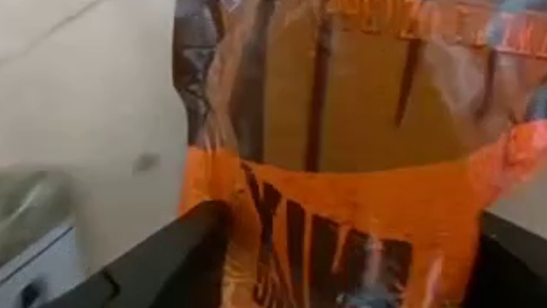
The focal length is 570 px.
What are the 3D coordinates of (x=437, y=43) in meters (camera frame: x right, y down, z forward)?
(0.020, -0.014, 0.070)

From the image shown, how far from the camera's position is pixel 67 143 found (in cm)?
11.8

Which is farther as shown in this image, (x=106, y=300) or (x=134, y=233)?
(x=134, y=233)

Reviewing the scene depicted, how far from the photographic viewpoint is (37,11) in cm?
11.1

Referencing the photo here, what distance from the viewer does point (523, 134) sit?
0.075m

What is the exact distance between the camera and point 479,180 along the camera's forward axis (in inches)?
3.03

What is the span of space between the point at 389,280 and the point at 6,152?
84mm

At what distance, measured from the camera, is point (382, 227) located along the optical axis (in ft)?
0.266

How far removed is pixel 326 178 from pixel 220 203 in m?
0.022

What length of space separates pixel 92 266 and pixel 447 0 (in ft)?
0.304

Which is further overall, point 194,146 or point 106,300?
point 194,146

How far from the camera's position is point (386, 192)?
0.079 m

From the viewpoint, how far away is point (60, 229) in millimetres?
114

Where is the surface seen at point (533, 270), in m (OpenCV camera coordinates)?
(0.034, 0.015, 0.075)

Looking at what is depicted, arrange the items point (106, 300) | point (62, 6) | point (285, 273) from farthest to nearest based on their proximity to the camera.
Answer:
1. point (62, 6)
2. point (285, 273)
3. point (106, 300)

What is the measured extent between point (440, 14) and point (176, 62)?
4.7 centimetres

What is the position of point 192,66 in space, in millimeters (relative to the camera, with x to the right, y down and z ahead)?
(-14, -15, 95)

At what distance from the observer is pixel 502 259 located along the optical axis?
0.082m

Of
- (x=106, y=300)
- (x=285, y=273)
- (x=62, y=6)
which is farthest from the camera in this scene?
(x=62, y=6)

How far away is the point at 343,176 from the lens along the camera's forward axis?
80 mm

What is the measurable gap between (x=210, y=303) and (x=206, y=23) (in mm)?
45

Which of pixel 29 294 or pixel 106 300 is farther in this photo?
pixel 29 294
